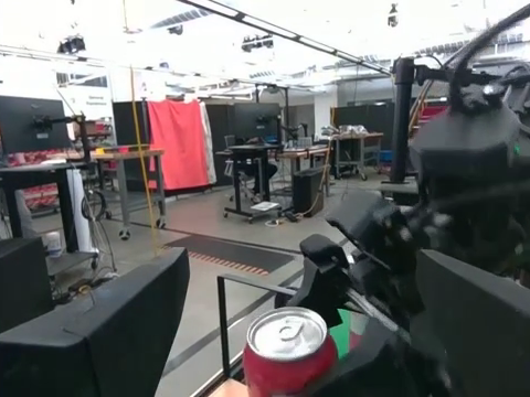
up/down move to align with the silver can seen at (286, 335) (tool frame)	down 117 millimetres
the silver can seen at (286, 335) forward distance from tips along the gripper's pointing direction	105 millimetres
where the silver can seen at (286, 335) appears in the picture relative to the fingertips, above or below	below
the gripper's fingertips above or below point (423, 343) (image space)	above
